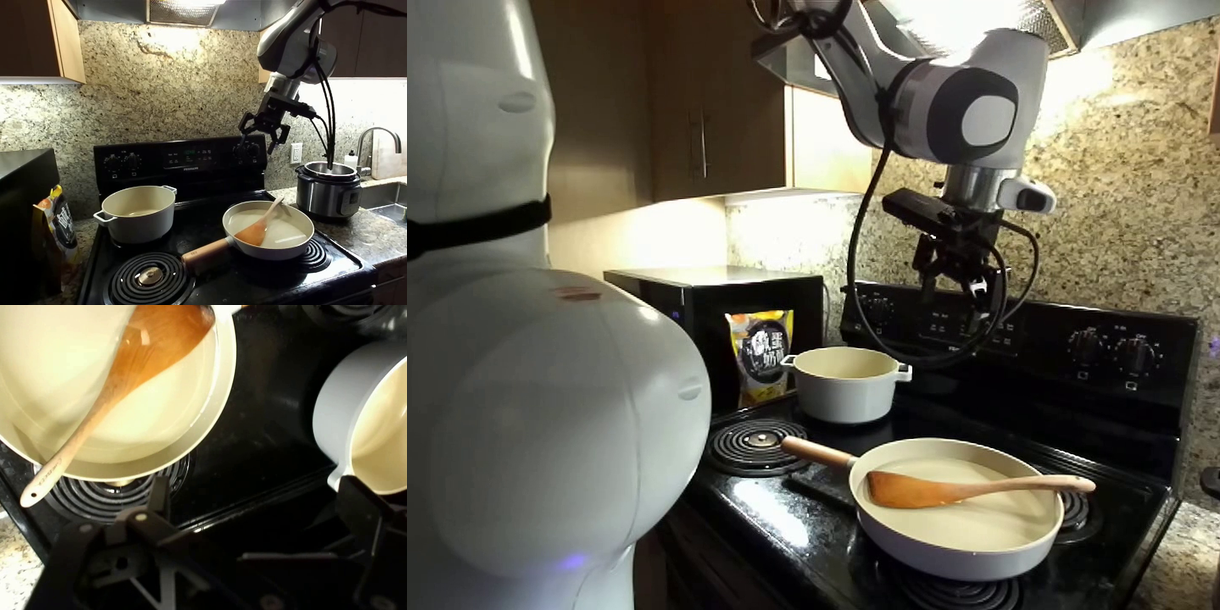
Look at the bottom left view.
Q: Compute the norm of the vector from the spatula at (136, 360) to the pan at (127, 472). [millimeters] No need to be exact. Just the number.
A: 144
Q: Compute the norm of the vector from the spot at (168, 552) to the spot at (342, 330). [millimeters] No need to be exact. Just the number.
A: 517
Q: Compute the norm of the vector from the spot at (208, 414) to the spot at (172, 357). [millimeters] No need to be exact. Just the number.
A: 89
